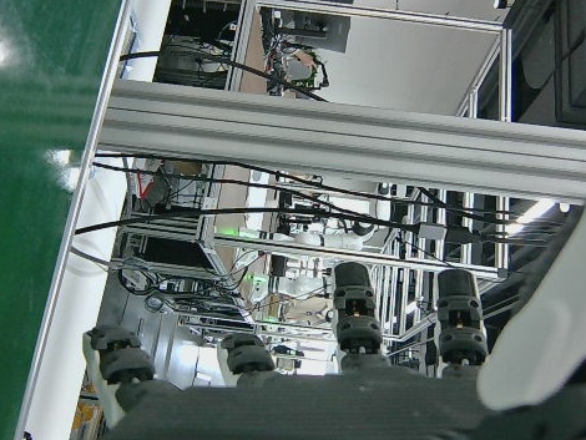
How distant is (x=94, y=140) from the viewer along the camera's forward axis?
375 millimetres

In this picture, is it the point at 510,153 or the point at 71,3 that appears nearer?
the point at 71,3

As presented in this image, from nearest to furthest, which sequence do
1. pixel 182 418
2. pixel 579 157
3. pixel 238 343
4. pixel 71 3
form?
pixel 182 418 → pixel 238 343 → pixel 71 3 → pixel 579 157

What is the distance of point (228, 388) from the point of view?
0.123 meters

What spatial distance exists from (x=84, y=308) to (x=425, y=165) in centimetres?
81.7

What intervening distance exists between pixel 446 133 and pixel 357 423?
412 millimetres

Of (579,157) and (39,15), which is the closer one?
(39,15)

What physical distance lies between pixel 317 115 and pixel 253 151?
6.2 cm

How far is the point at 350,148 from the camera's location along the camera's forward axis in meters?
0.482

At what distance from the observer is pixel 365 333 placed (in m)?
0.244

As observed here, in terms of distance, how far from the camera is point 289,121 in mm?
484

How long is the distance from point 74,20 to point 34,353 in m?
0.185

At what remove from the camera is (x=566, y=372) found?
3.77 inches

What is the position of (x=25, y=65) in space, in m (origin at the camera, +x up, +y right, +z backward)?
(0.072, -0.124, -0.269)

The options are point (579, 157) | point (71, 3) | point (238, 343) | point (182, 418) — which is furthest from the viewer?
point (579, 157)

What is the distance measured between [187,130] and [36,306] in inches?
8.40

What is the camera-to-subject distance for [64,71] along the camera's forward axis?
0.313 meters

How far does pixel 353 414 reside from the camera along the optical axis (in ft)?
0.363

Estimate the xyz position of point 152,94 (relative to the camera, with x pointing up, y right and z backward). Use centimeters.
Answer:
(10.7, -11.9, -49.3)

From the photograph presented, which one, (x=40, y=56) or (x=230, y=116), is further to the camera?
(x=230, y=116)

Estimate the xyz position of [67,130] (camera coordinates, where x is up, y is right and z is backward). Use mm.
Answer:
(51, -128, -330)

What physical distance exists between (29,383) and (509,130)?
40.9 cm

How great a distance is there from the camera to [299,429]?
0.105 m
